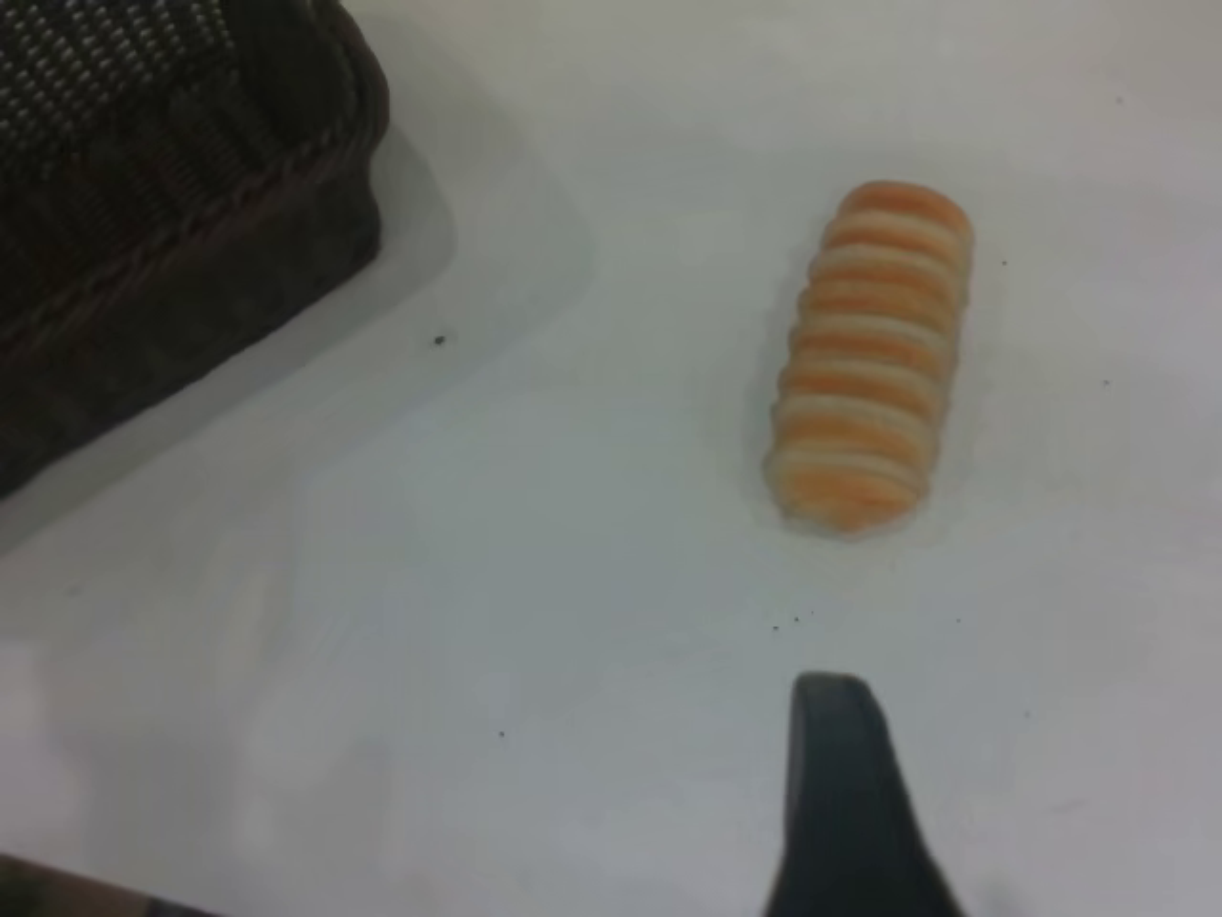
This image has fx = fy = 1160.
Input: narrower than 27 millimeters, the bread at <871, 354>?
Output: no
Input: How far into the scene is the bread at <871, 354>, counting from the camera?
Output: I'd estimate 43.7 centimeters.
